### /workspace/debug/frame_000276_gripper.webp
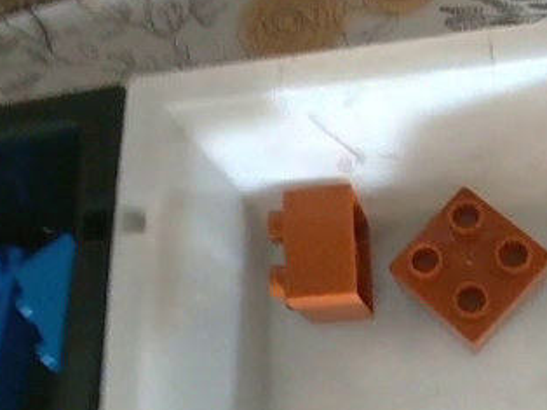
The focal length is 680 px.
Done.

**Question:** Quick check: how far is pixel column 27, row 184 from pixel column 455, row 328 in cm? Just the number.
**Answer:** 12.1

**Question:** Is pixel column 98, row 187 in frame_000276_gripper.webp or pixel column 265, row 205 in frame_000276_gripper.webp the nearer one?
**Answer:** pixel column 98, row 187 in frame_000276_gripper.webp

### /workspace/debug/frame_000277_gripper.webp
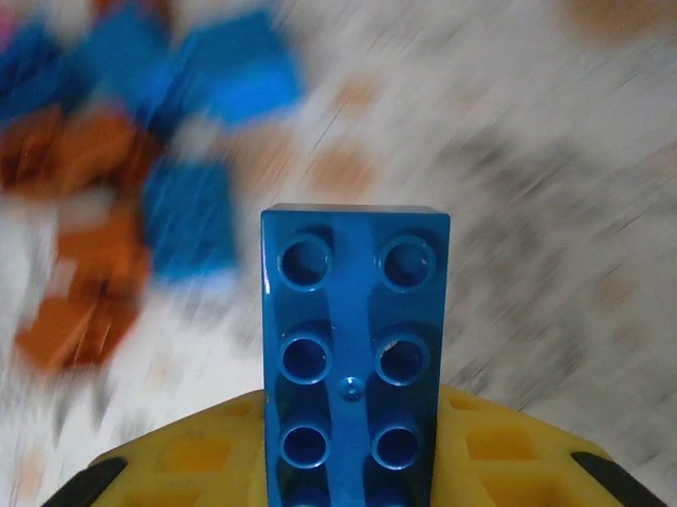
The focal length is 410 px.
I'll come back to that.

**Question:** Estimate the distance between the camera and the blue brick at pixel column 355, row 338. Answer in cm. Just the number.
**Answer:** 6.8

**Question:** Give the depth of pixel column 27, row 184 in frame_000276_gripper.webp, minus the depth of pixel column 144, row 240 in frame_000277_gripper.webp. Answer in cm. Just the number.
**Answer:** 2.5

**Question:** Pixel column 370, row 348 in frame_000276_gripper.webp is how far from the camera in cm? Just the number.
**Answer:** 19.9

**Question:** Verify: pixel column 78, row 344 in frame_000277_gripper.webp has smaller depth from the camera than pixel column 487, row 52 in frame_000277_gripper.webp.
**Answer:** Yes

